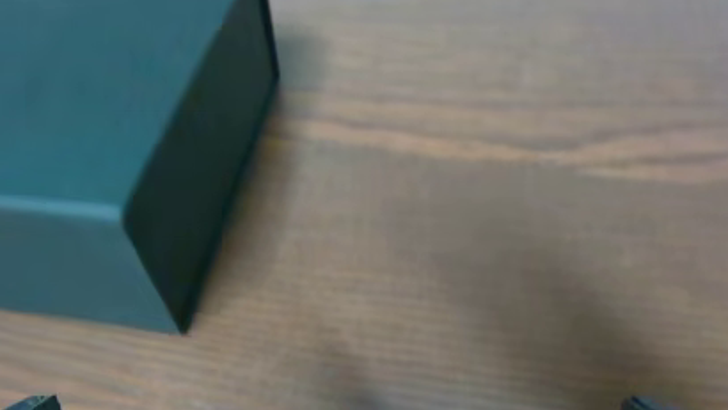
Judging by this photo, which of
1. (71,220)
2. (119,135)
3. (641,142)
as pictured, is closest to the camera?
(71,220)

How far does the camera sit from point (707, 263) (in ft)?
0.859

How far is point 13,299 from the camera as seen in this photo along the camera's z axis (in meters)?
0.239

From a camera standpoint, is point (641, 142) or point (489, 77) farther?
point (489, 77)

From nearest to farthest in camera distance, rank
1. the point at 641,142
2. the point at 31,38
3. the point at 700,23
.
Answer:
1. the point at 31,38
2. the point at 641,142
3. the point at 700,23

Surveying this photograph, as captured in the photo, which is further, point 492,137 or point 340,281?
point 492,137

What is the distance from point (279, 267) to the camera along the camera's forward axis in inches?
10.40

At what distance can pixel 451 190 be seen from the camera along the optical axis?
11.57 inches

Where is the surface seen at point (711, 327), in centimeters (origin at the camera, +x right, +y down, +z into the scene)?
(14.2, 5.1, 24.0)

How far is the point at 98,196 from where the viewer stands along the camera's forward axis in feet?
0.610

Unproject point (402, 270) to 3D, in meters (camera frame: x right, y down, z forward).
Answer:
(0.017, 0.030, 0.261)

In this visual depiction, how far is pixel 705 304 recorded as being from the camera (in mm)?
248

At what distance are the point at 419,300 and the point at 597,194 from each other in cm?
11.0

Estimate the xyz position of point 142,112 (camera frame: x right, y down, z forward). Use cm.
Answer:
(-8.3, -3.5, 21.4)

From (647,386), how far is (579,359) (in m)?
0.026

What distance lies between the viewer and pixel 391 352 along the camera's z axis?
235mm

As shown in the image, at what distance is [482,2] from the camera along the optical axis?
1.349 ft

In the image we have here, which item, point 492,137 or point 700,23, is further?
point 700,23

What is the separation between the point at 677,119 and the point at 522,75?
0.088 meters

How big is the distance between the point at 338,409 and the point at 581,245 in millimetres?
135

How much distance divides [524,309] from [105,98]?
19.1 centimetres

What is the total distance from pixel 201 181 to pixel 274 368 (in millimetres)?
86

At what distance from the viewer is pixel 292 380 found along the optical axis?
22.7 cm
